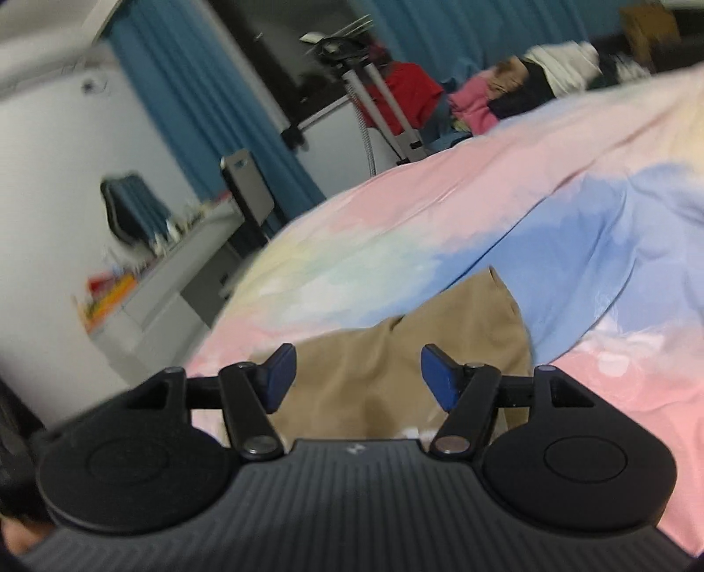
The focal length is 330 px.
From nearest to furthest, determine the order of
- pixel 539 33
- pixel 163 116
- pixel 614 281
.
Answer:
pixel 614 281 < pixel 539 33 < pixel 163 116

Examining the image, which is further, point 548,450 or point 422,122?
point 422,122

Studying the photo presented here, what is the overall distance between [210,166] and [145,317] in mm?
1130

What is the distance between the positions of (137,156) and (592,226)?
2.140m

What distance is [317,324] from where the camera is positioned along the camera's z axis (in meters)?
0.398

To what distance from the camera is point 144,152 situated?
1618 millimetres

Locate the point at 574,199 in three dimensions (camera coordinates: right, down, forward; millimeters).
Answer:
(242, -84, 303)

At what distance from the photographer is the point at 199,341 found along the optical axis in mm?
1258

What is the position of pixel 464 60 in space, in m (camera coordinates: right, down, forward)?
(0.490, -0.988, 1.223)

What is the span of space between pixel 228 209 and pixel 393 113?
0.971 meters

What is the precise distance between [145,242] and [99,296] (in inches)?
21.73

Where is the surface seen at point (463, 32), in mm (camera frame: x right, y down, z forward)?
(489, -1121, 1154)

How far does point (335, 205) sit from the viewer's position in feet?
2.126

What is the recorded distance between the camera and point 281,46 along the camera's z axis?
1556 mm

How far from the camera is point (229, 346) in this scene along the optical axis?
476 millimetres

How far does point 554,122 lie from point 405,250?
33.6cm

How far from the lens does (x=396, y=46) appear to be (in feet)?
4.069

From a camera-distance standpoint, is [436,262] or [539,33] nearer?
[436,262]

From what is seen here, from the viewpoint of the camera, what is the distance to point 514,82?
94.9cm

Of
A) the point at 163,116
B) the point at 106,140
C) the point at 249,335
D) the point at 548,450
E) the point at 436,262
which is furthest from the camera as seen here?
the point at 163,116

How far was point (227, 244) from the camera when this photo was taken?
196.4 cm

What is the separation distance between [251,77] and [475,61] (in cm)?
122.4

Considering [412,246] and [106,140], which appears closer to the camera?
[412,246]
